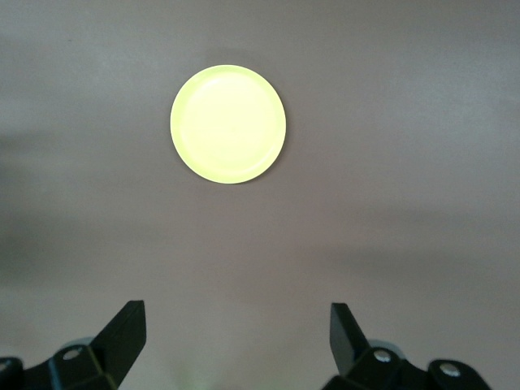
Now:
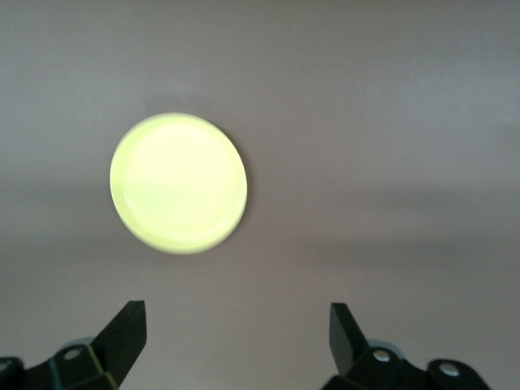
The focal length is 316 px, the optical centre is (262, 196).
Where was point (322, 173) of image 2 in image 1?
[348, 130]
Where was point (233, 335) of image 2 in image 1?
[257, 263]
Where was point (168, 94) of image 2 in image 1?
[227, 49]
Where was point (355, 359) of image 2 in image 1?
on the gripper
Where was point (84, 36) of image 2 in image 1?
out of view
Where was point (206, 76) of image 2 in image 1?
[261, 37]
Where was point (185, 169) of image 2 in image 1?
[234, 114]
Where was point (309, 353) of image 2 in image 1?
[319, 284]
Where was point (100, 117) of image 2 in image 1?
[166, 63]
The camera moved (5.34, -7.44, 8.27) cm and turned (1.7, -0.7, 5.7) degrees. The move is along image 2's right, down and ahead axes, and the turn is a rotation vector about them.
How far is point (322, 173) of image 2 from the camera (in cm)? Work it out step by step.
In image 1: (348, 130)
Lens distortion: small
Without the rotation = (348, 130) rotated by (-1.7, 0.7, -5.7) degrees = (345, 131)
Shift in y = 131 - 173 = -42 px
Pixels from centre = 131 - 196 = -65 px
Depth = (focal length * move down - pixels from centre * move ahead) / shift = (316 * (-7.44) - (-65) * 8.27) / (-42) = (-2351.04 - (-537.55)) / (-42) = -1813.49 / (-42) = 43.2 cm
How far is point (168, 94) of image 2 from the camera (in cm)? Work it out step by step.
In image 1: (227, 49)
Lens distortion: small
Without the rotation = (227, 49) rotated by (-1.7, 0.7, -5.7) degrees = (218, 64)
Shift in x = 218 - 168 = 50 px
Pixels from centre = 218 - 262 = -44 px
Depth = (focal length * move right - pixels from centre * move ahead) / shift = (316 * 5.34 - (-44) * 8.27) / 50 = (1687.44 - (-363.88)) / 50 = 2051.32 / 50 = 41.0 cm
